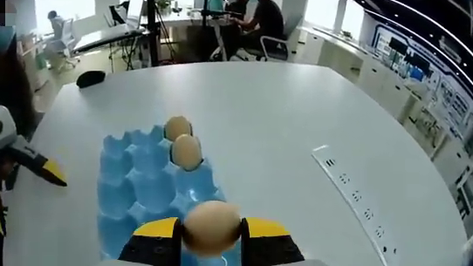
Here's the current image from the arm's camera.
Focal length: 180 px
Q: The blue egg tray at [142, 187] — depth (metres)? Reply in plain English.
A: Measured from the camera, the blue egg tray at [142, 187] is 0.195 m away.
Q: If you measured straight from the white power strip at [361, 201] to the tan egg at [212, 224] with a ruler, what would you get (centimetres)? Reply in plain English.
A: The real-world distance between the white power strip at [361, 201] and the tan egg at [212, 224] is approximately 29.2 cm.
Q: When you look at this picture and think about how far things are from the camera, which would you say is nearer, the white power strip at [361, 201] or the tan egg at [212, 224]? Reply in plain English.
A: Between the white power strip at [361, 201] and the tan egg at [212, 224], the one closer to the camera is the tan egg.
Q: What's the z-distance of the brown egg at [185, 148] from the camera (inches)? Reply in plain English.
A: Relative to the camera, the brown egg at [185, 148] sits at a depth of 9.0 in.
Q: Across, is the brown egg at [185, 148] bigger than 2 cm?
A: yes
